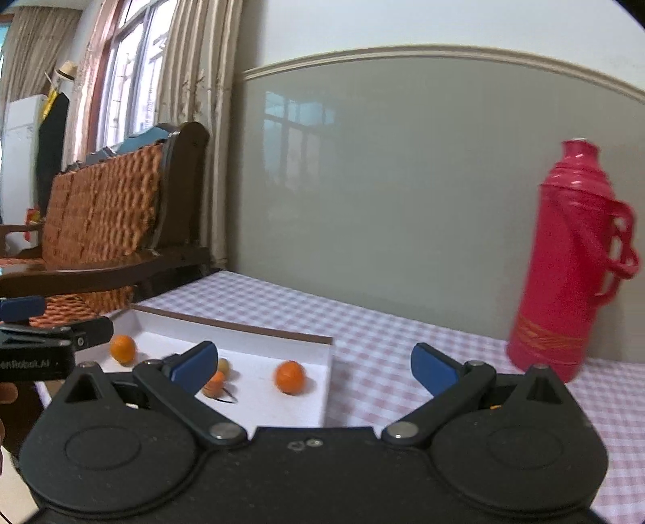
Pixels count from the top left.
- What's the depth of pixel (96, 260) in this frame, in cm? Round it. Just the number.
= 77
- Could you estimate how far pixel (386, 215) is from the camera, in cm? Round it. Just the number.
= 58
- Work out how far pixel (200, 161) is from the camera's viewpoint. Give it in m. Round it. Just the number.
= 0.71
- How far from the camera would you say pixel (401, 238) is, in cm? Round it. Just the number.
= 57
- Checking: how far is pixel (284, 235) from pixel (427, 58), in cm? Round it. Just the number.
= 52
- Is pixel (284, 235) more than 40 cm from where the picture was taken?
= yep
